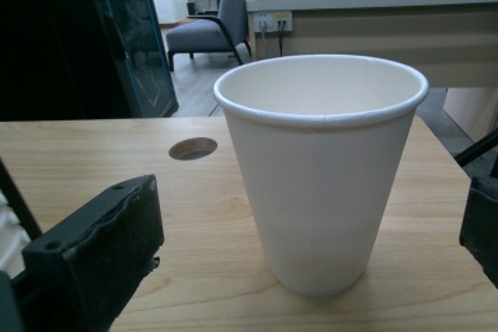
Edge to edge, the white paper cup at (x=320, y=108) spans 7.0 cm.
The estimate for the length of the white paper cup at (x=320, y=108) is 11.2 cm.
The picture puts the white paper cup at (x=320, y=108) at a depth of 16.8 cm.
